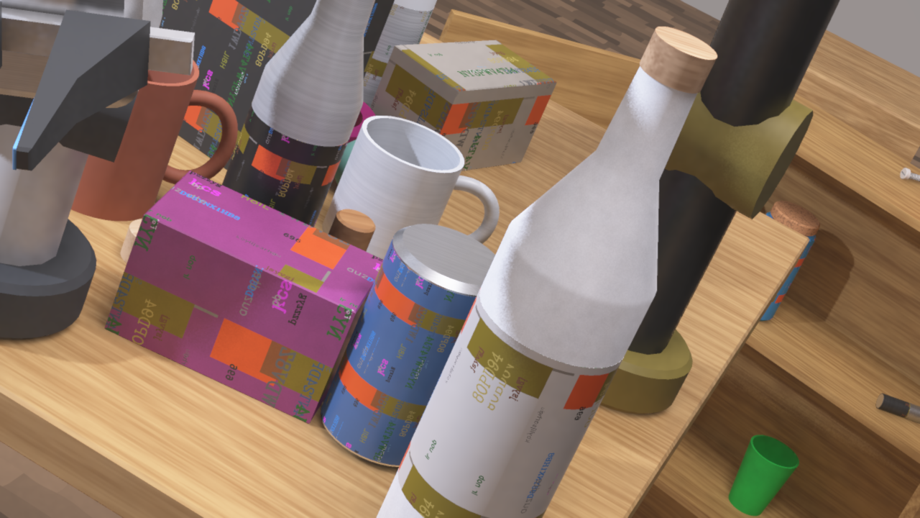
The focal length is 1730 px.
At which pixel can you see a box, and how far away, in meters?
(242, 294), 0.930 meters

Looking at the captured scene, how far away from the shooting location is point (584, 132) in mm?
1508

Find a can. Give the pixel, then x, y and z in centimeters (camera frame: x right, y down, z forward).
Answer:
(403, 341), at (-2.9, 4.3, 90.6)

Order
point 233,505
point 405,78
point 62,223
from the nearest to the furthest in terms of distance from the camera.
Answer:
point 233,505, point 62,223, point 405,78

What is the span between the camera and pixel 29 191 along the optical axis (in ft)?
2.918

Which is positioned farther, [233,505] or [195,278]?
[195,278]

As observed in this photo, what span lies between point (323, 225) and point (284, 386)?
23.1cm

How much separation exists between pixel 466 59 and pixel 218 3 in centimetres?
23.8

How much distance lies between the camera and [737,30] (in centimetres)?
99.4

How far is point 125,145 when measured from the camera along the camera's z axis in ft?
3.400

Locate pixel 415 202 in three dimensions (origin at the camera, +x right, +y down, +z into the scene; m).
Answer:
(-0.029, -0.036, 1.119)

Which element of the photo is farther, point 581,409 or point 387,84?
point 387,84

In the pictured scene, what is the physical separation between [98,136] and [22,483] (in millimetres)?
1512

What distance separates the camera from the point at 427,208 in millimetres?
1126

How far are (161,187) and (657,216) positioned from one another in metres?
0.434

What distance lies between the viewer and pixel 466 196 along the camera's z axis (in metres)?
1.295

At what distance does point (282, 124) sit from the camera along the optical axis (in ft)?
3.214

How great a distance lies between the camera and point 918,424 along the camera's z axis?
2230 millimetres

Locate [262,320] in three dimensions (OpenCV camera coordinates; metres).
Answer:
(-0.106, 0.033, 0.933)
